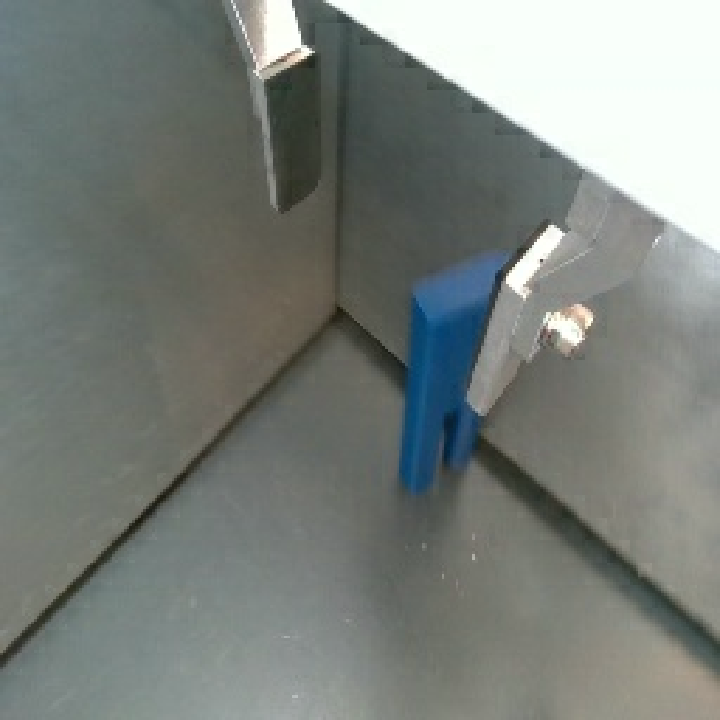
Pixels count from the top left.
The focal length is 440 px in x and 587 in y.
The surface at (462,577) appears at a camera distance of 0.210 m.
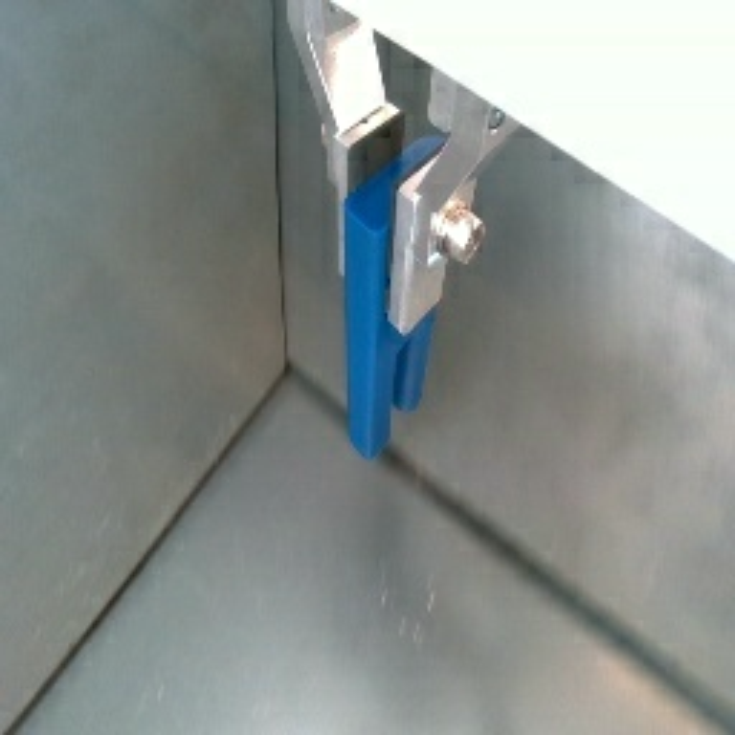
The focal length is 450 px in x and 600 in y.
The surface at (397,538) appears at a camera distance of 0.245 m.
